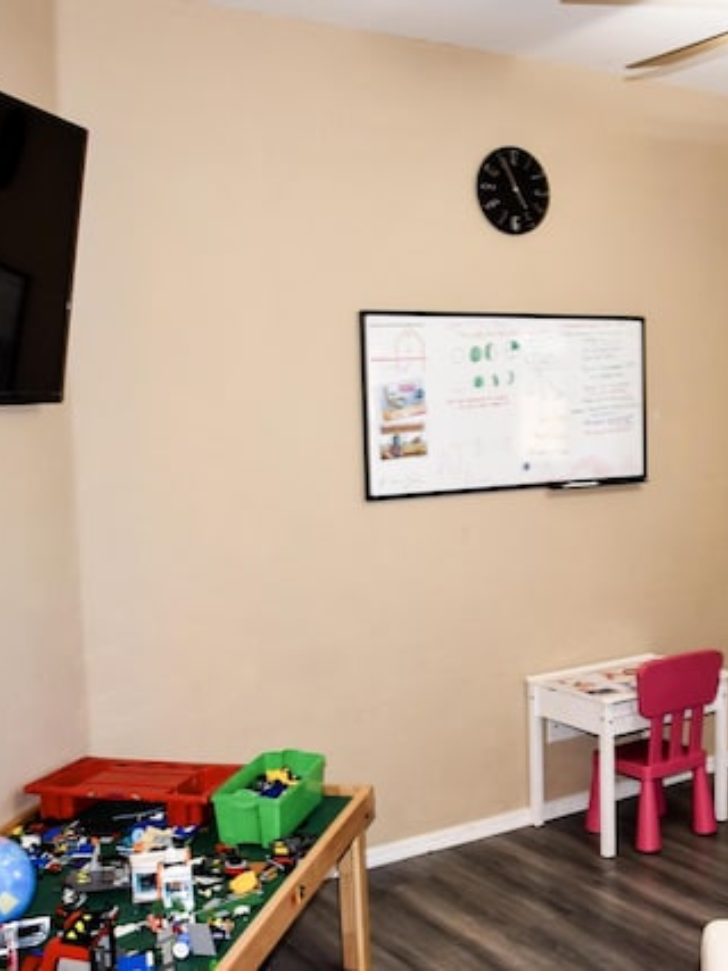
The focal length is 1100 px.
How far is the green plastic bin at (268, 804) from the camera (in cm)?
258.2
